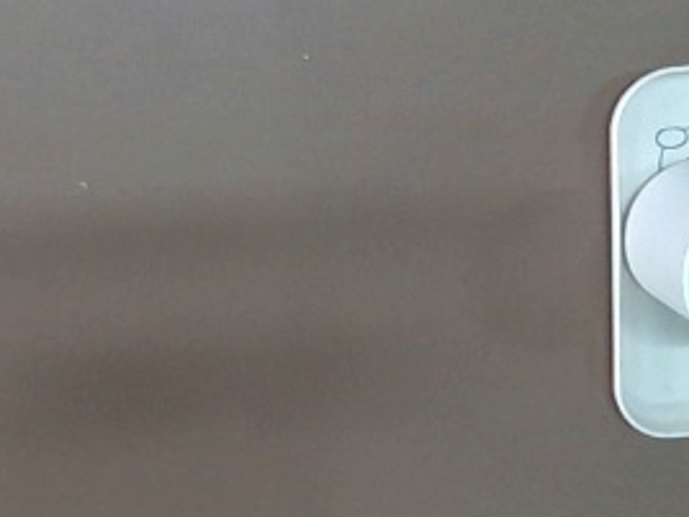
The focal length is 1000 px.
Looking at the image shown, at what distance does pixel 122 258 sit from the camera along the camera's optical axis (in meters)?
0.56

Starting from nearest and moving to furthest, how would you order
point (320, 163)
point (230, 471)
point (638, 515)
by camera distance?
point (320, 163)
point (230, 471)
point (638, 515)

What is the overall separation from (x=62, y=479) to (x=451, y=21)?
0.35 metres

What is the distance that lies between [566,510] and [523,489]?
1.24 inches

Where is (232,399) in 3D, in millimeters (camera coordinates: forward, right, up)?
(589, -67, -83)

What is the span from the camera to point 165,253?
561 mm

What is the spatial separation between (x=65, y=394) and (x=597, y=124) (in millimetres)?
342

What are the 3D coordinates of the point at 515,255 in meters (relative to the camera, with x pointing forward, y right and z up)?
(0.596, 0.096, 0.002)

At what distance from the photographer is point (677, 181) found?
1.909 feet

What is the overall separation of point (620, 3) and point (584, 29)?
0.02 meters

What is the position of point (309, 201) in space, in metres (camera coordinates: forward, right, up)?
(0.568, -0.021, 0.032)

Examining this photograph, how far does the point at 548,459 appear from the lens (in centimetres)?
63.1

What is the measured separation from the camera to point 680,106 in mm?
589

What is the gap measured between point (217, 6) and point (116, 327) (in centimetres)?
19.1

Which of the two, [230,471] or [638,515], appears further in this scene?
[638,515]

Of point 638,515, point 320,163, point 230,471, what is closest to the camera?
point 320,163

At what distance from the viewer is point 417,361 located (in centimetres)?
60.2

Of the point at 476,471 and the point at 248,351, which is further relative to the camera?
the point at 476,471

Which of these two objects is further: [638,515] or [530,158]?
[638,515]

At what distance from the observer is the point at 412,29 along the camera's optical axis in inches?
21.82

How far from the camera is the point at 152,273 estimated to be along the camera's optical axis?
56.3cm

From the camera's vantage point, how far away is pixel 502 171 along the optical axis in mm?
583

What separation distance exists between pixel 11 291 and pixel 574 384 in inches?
13.24
